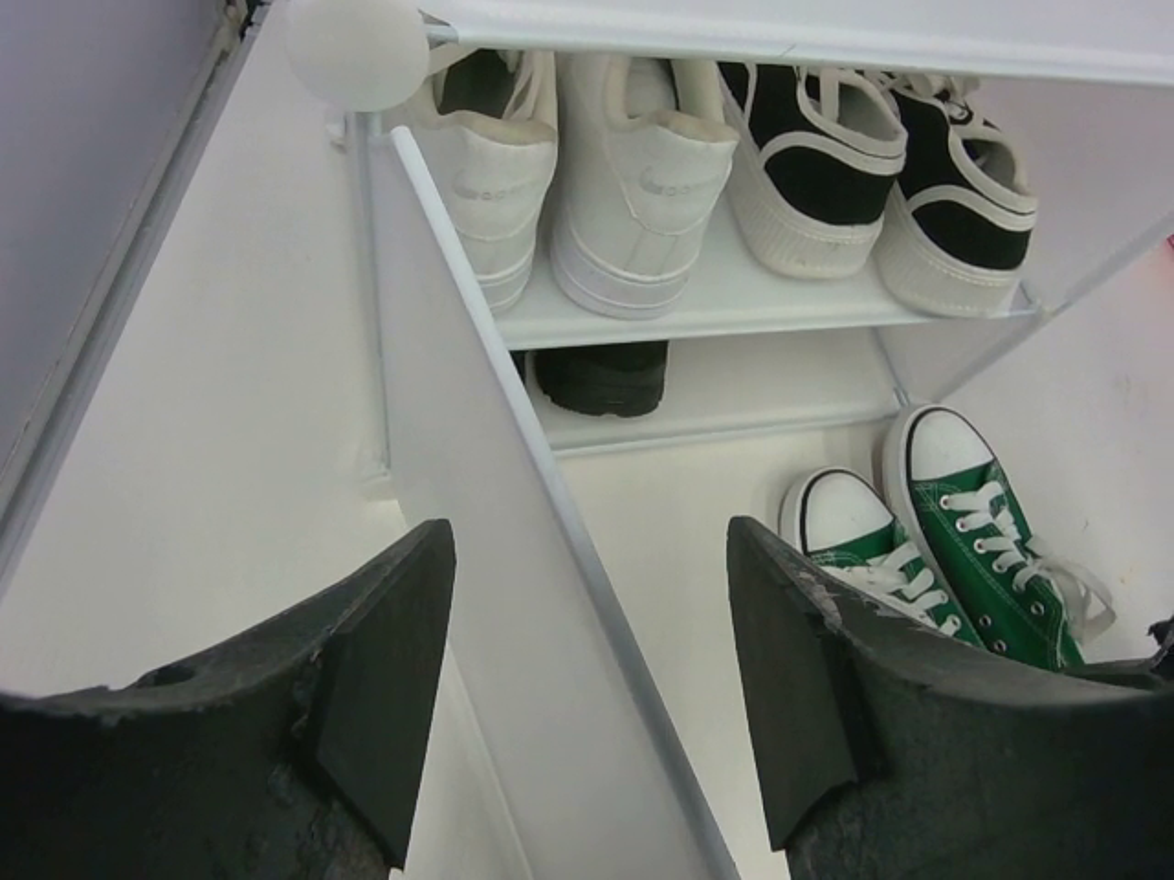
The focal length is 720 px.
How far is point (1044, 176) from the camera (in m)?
0.42
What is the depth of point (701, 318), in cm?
38.8
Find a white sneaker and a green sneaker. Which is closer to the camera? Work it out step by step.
White sneaker: at (650, 145), depth ≈ 28.6 cm
Green sneaker: at (1024, 596), depth ≈ 45.6 cm
Comparison: 28.6 < 45.6
Closer to the camera: white sneaker
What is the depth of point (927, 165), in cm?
38.9
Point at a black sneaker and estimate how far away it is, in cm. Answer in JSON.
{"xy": [820, 151], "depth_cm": 36.7}
